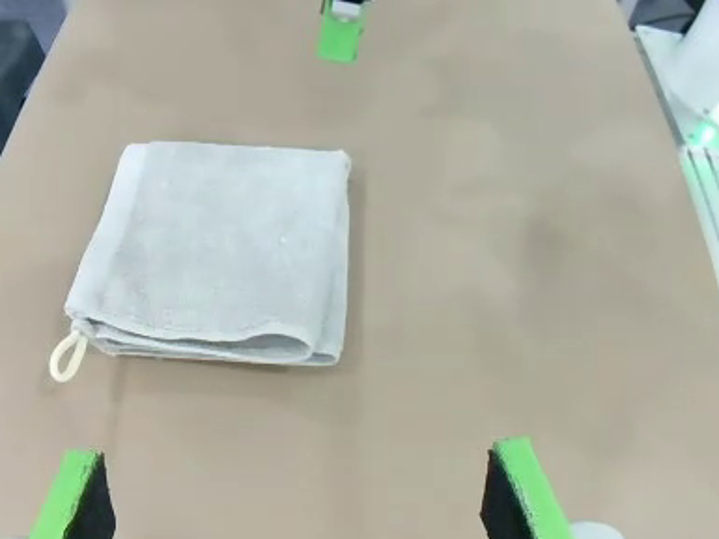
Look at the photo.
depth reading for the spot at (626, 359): 46.4 centimeters
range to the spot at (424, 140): 55.6 centimeters
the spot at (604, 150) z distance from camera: 57.7 centimeters
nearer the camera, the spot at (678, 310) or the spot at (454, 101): the spot at (678, 310)
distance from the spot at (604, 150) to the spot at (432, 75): 17.0 centimeters
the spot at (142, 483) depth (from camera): 38.1 centimeters
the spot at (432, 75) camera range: 60.4 centimeters
